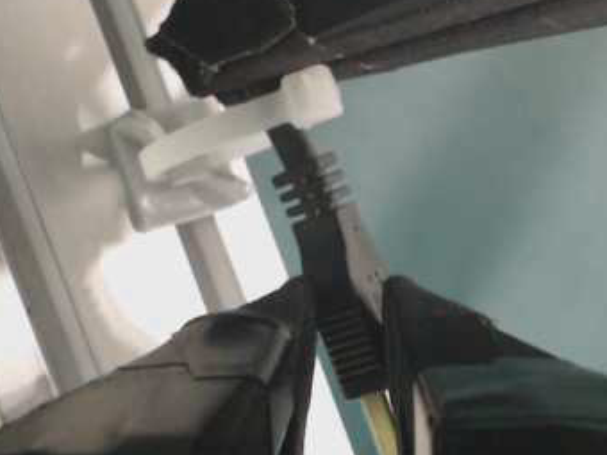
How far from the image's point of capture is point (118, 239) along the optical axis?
0.629 feet

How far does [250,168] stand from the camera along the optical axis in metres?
0.24

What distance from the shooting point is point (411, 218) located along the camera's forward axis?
0.26m

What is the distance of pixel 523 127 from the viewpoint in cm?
28.2

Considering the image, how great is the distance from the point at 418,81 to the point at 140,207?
0.322 feet

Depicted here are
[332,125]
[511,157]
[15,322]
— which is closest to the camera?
[15,322]

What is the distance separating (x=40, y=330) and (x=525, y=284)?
13.2cm

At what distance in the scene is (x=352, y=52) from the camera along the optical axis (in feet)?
0.49

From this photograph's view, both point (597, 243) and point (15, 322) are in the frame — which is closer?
point (15, 322)

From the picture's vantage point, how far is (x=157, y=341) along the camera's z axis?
0.630 feet

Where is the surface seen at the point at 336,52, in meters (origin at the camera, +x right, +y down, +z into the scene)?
(0.004, -0.023, 0.147)

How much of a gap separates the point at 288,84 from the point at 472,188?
0.12m

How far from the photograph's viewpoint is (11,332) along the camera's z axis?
17.7 cm

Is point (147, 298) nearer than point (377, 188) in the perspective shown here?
Yes

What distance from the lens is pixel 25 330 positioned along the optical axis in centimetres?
17.9

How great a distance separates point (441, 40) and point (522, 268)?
14.0cm

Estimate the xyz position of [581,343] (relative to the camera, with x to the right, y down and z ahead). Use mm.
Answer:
(69, 29, 279)
